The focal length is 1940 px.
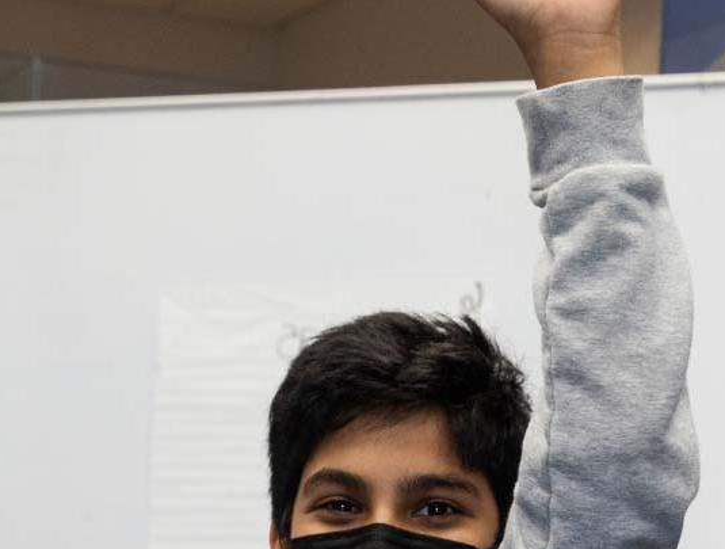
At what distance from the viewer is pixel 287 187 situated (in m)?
2.30

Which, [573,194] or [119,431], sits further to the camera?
[119,431]

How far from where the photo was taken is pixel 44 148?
241 cm

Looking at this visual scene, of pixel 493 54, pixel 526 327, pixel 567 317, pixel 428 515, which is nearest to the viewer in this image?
pixel 567 317

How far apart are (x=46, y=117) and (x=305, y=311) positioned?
42 cm

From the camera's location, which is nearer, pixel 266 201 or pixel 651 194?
pixel 651 194

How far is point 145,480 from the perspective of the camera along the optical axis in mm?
2321

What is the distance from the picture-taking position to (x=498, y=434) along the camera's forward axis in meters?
1.16

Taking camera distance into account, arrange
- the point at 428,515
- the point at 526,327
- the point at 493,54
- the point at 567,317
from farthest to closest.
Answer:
the point at 493,54
the point at 526,327
the point at 428,515
the point at 567,317

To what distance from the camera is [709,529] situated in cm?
206

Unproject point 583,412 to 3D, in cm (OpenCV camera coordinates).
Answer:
(11, 7, 95)

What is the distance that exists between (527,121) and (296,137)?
1.32 metres

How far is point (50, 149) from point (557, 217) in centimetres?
151

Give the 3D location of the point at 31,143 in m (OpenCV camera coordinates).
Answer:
(-0.41, -0.16, 2.41)

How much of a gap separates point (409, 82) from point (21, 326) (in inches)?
160

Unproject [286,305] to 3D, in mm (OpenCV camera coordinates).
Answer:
(-89, 37, 2279)

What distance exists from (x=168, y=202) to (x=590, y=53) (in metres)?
1.37

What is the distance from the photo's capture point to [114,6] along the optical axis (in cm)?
736

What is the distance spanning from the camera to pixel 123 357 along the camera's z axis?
7.67ft

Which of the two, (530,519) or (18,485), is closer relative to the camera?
(530,519)

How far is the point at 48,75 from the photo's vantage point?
14.1 feet

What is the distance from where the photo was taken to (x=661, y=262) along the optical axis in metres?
0.96

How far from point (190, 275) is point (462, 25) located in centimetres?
379
